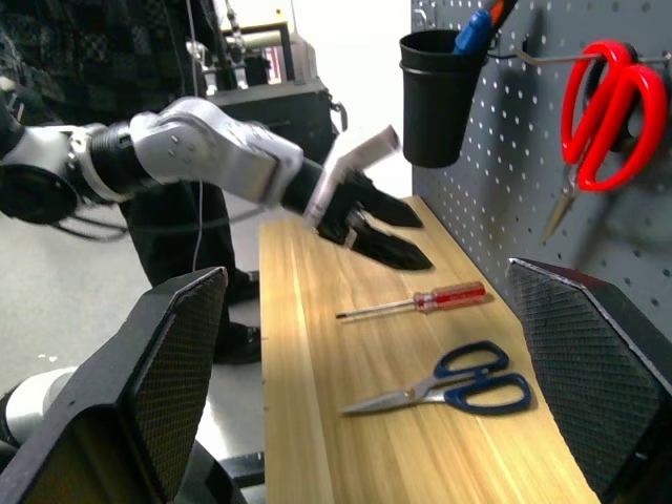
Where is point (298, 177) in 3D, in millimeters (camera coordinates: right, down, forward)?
(-25, -60, 338)

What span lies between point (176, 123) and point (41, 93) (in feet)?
2.259

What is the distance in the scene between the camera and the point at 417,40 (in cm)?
39.1

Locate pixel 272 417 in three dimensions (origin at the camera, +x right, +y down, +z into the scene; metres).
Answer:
(-0.054, 0.158, 0.391)

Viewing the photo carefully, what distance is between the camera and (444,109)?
39.2cm

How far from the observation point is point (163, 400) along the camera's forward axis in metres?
0.066

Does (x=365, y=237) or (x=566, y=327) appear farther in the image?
(x=365, y=237)

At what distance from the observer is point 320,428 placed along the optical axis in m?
0.373

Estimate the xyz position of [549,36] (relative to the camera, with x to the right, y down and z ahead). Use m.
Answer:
(0.171, -0.167, 0.317)

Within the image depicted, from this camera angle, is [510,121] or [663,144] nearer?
[663,144]

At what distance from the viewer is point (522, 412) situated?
0.362m

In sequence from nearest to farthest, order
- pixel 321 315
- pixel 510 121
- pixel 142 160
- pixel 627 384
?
pixel 627 384, pixel 142 160, pixel 510 121, pixel 321 315

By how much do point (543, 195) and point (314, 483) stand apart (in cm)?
31.5

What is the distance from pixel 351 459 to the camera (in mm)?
344

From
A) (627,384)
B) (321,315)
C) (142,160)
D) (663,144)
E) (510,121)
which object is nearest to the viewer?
(627,384)

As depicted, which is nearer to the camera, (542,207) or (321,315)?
(542,207)

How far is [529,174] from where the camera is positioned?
1.255 ft

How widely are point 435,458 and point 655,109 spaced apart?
0.285m

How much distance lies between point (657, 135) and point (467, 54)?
0.598 ft

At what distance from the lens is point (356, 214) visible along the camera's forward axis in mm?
355

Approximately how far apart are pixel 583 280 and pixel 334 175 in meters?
0.267

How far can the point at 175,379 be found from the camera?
7.1 centimetres

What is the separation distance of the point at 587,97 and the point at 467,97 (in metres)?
0.130
